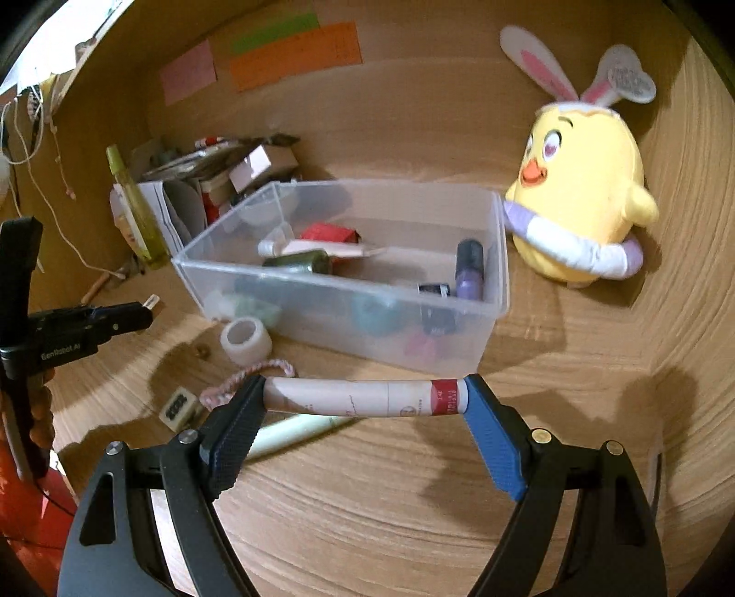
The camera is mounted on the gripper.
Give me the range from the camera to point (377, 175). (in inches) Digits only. 14.3
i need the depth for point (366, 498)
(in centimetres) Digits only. 13.5
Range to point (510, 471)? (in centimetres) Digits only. 6.2
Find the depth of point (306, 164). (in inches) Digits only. 15.0
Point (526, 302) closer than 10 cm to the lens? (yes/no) no
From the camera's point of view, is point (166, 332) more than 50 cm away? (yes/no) no
